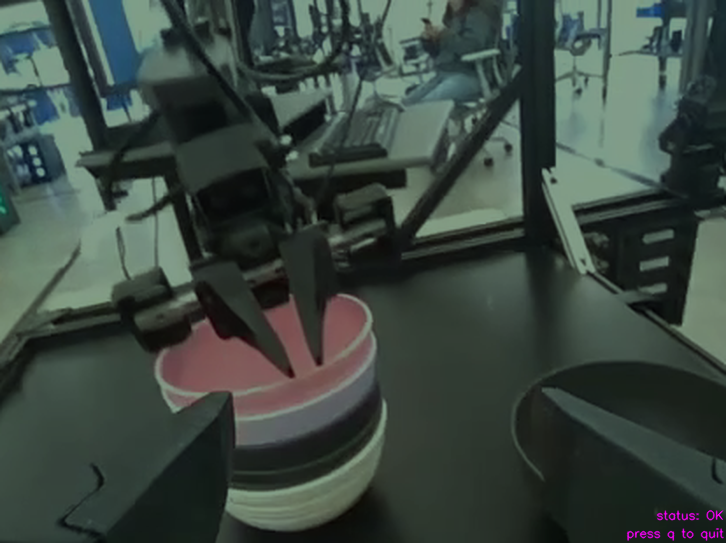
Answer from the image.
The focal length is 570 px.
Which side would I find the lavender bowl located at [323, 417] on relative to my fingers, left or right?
Left.

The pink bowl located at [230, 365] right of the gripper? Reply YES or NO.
NO.

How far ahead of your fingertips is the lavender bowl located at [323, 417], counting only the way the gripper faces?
202 mm.

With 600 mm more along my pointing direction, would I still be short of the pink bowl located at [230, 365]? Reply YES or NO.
NO.

